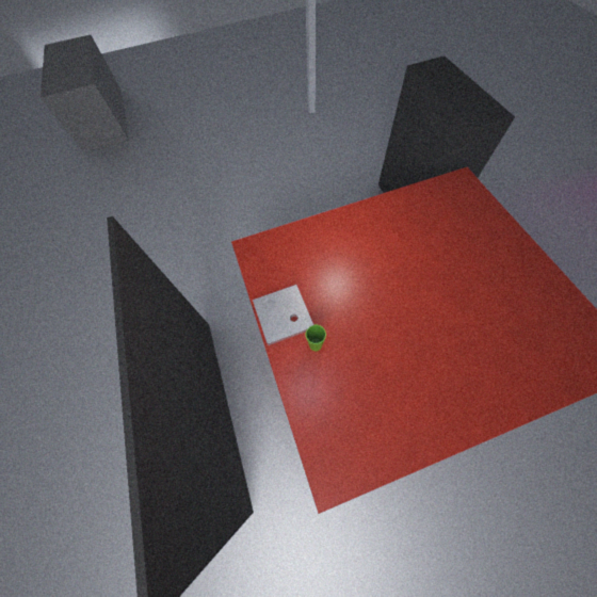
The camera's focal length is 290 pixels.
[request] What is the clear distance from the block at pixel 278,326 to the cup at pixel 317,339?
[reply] 34 mm
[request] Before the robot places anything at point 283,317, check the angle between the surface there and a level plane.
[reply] 0°
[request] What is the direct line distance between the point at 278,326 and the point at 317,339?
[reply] 147 mm
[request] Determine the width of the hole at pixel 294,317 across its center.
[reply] 32 mm
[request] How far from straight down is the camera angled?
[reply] 26°
